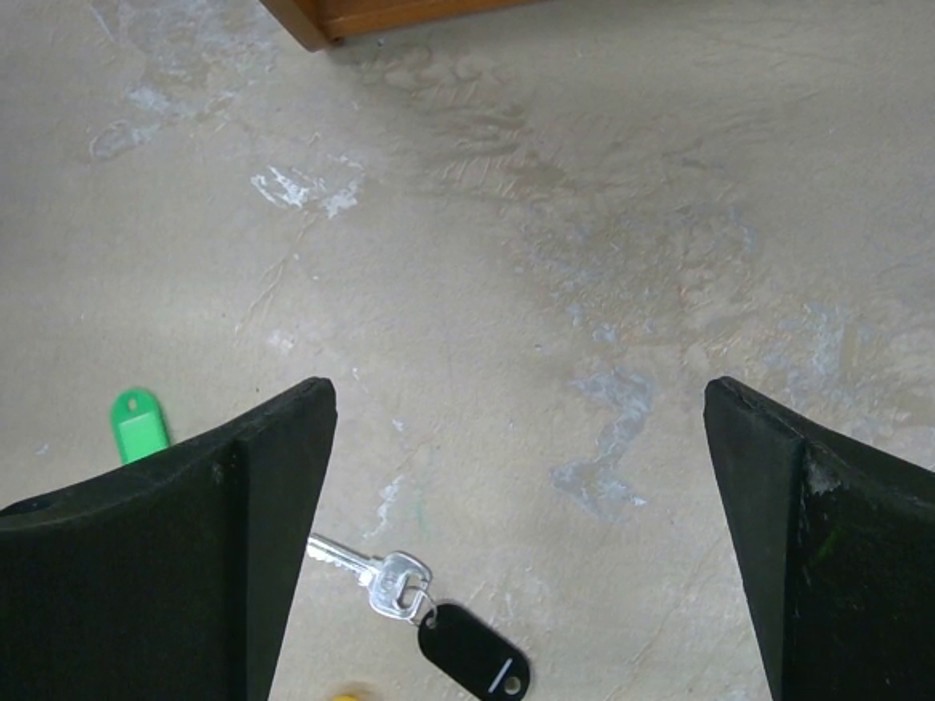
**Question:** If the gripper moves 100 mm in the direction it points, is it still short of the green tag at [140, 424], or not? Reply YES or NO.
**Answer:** NO.

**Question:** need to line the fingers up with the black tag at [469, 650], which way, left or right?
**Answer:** Left.

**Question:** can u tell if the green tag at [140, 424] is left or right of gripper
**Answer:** Left.

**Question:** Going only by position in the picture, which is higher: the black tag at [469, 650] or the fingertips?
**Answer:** The fingertips.

